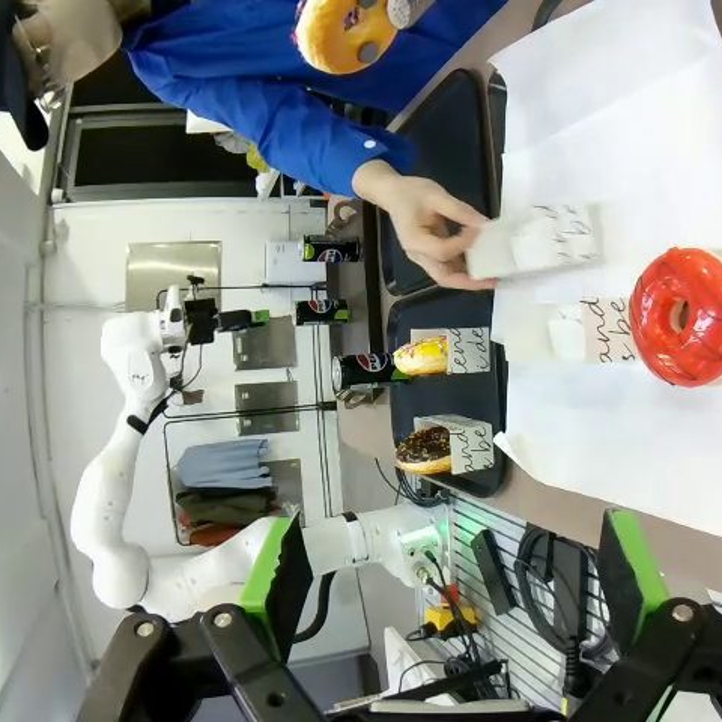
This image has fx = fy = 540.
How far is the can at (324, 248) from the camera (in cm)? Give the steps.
Real span ~ 11.6 cm
Edges: (300, 248), (360, 248)
Span in pixels = 360 - 300 = 60 px
Distance from the camera = focal length * real span / span in pixels = 540 * 11.6 / 60 = 104.4 cm
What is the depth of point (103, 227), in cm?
409.4
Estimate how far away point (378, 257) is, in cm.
94.9
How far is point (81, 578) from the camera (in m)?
3.899
